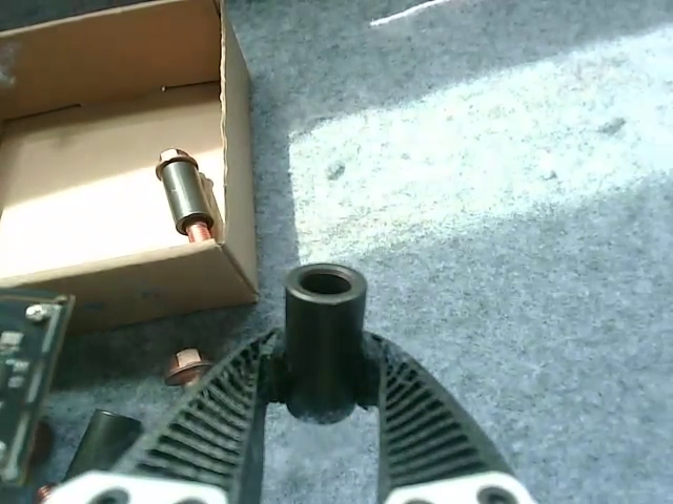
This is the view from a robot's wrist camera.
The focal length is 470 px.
Q: Which is more close to camera, the black sleeve at (324, 310) or the spot at pixel (140, 299)? Return JSON.
A: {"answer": "black sleeve at (324, 310)"}
Q: Which is more close to camera, the spot at pixel (385, 439) or the spot at pixel (171, 95)? Return JSON.
A: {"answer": "spot at pixel (385, 439)"}
Q: Which is more close to camera, the spot at pixel (345, 54) or the spot at pixel (538, 277)? Return JSON.
A: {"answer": "spot at pixel (538, 277)"}
Q: If you measured straight from the black sleeve at (324, 310) to the spot at pixel (385, 439) with a ruler, what would you get? Measure in inches. Return JSON.
A: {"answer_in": 1.1}
